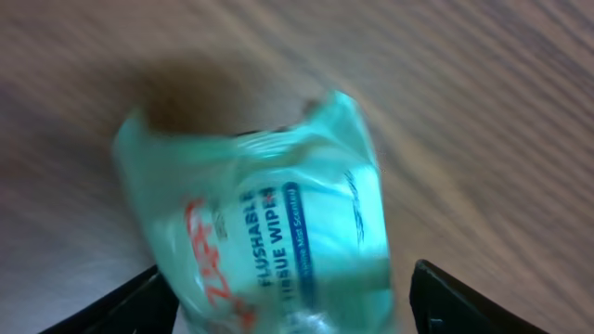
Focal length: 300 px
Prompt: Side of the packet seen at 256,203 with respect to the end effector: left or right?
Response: Left.

